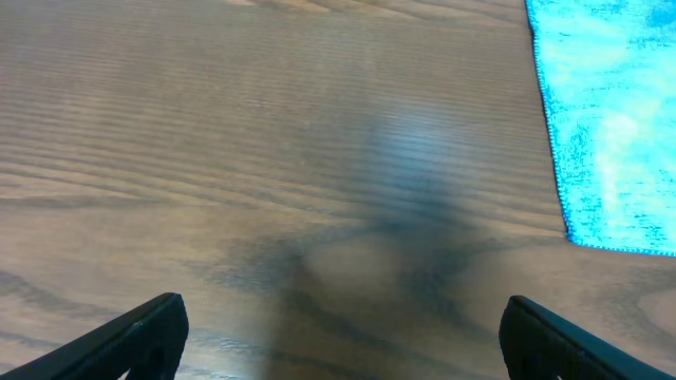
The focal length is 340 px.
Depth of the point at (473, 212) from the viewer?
21.1cm
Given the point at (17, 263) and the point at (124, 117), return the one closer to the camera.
The point at (17, 263)
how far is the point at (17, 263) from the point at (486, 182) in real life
28.4cm
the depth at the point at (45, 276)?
19.2cm
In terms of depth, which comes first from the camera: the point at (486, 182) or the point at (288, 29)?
The point at (486, 182)
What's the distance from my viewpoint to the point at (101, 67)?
25.6cm
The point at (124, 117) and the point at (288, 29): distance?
14.0cm
